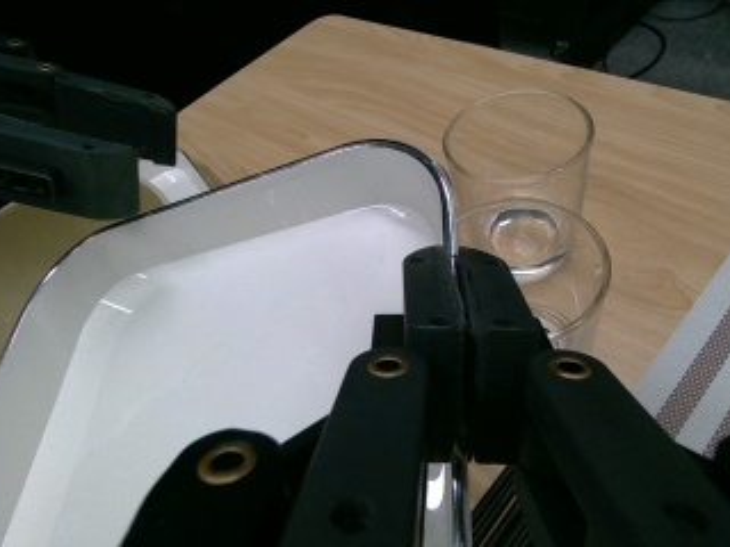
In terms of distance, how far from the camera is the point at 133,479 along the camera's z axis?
0.419ft

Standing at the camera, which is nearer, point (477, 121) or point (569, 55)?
point (477, 121)

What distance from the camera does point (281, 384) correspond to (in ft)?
0.405

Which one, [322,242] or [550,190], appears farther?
[550,190]

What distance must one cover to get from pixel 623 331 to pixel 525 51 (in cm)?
151.3

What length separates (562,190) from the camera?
0.740ft

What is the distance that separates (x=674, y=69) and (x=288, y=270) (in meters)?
1.561

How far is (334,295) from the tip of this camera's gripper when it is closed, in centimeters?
3.3

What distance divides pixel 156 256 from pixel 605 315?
216 mm

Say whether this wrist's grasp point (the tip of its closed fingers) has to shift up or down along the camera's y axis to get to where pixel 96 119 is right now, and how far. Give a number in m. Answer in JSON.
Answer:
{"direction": "up", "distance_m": 0.062}

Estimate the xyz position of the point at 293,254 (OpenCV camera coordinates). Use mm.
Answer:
(-21, -6, 148)

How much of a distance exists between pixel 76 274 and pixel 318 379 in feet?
0.358

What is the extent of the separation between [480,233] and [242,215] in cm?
11.3

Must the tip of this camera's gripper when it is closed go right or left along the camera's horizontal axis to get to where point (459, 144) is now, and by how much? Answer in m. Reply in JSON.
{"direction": "right", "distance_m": 0.032}

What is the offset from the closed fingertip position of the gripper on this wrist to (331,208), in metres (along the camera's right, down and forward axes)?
(-0.028, -0.026, 0.036)

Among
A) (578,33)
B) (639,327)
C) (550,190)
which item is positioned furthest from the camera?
(578,33)

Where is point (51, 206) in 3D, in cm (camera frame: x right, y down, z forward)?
(-9.5, -2.0, 15.9)

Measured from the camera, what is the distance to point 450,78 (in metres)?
0.438

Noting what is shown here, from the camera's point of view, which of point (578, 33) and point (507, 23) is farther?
point (507, 23)

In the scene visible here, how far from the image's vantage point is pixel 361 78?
48.1 cm

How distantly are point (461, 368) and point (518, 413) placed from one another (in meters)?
0.010

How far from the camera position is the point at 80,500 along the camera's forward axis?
133mm

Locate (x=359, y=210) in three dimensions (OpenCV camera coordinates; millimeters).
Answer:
(-1, -18, 144)

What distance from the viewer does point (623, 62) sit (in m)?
1.382

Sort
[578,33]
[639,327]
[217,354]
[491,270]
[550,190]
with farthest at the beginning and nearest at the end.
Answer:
1. [578,33]
2. [639,327]
3. [550,190]
4. [217,354]
5. [491,270]

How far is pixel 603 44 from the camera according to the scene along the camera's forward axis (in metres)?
1.414

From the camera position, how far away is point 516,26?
1537 mm
